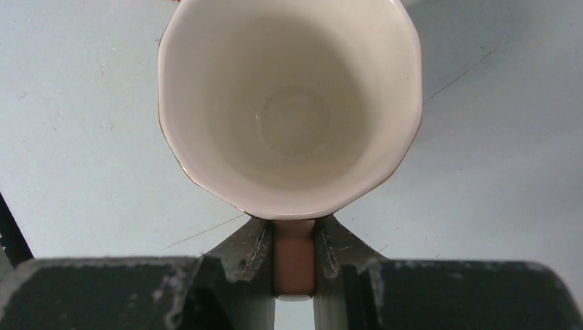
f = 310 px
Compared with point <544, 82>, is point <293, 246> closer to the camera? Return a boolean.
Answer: true
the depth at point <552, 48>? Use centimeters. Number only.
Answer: 20
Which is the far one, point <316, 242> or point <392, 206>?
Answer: point <392, 206>
